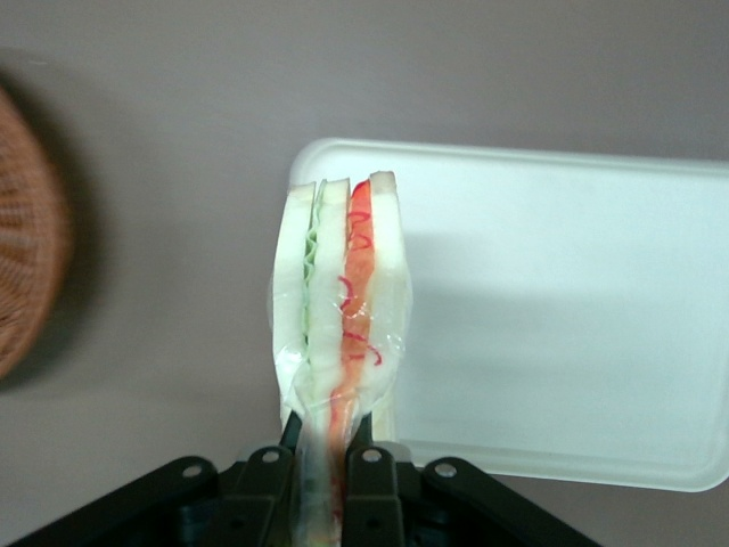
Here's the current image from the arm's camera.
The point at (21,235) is 2 cm above the tabletop.
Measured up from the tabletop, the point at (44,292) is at 5 cm.
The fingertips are 20 cm off the tabletop.
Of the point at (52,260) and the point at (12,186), the point at (12,186) is lower.
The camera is 36 cm above the tabletop.
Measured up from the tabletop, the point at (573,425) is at 0 cm.
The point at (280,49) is 0 cm above the tabletop.
